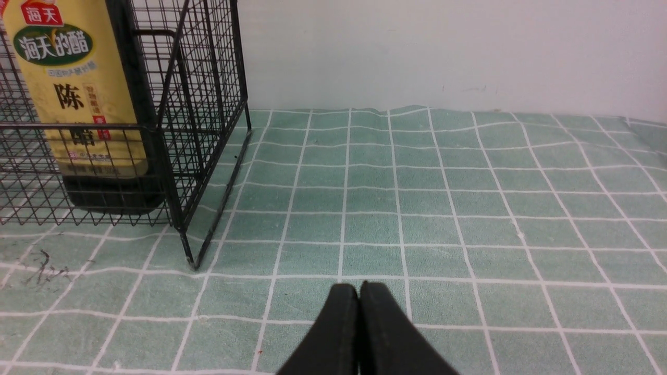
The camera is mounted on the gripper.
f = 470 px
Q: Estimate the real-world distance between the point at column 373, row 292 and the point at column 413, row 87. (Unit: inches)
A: 20.0 in
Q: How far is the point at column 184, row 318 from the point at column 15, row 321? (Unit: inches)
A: 4.4 in
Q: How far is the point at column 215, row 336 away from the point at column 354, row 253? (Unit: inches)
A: 4.8 in
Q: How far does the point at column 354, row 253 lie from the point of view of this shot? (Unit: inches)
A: 14.8 in
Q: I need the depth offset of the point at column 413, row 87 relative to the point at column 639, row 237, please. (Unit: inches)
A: 7.6 in
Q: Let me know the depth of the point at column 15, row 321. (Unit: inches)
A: 12.5 in
